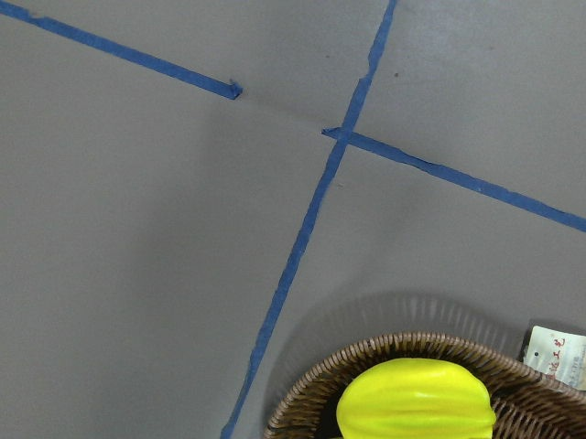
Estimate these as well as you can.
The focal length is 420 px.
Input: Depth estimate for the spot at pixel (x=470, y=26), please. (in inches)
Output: 12.7 inches
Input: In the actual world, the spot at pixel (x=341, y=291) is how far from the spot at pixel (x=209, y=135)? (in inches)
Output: 6.4 inches
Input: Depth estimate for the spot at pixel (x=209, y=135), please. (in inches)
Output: 13.2 inches
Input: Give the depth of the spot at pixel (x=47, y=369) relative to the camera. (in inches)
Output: 13.8 inches
